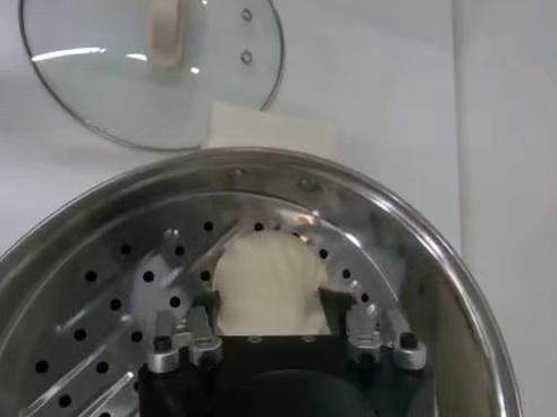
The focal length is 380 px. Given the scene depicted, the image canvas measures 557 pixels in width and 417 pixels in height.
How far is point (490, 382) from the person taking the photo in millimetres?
225

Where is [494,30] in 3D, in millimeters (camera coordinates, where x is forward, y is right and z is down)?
(516, 286, -238)

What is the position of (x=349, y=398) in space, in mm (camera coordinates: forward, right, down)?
(127, 24, 64)

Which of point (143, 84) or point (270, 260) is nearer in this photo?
point (270, 260)

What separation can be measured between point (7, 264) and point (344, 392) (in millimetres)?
140

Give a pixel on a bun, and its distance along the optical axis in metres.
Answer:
[267,278], 0.242 metres

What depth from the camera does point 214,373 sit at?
141 millimetres

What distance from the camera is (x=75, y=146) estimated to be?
366mm

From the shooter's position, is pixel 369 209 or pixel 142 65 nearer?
pixel 369 209

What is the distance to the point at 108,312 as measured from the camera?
8.49 inches

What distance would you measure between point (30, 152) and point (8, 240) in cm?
8.8

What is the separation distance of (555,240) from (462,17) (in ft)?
1.14

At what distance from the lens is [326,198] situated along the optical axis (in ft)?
0.83

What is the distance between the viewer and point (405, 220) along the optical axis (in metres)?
0.22

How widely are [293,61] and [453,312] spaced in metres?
0.35

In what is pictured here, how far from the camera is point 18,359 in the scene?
0.19m

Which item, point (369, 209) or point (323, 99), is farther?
point (323, 99)

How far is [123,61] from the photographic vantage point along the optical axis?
1.298ft
